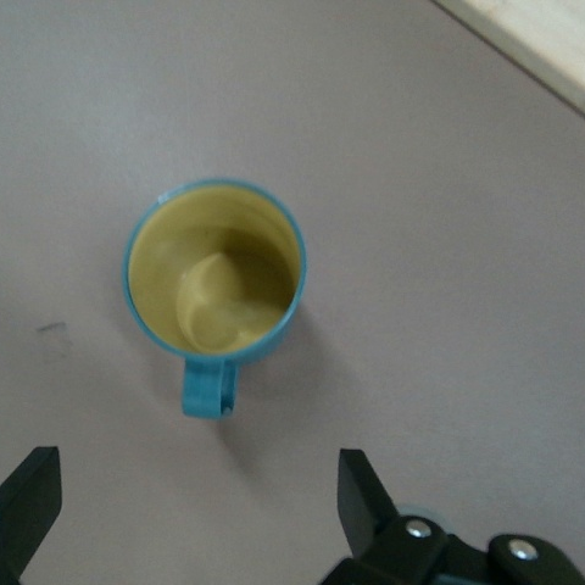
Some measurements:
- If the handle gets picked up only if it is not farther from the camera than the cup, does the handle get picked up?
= yes
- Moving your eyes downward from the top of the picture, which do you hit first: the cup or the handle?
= the cup
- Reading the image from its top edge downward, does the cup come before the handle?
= yes
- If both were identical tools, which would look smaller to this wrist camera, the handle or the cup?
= the cup
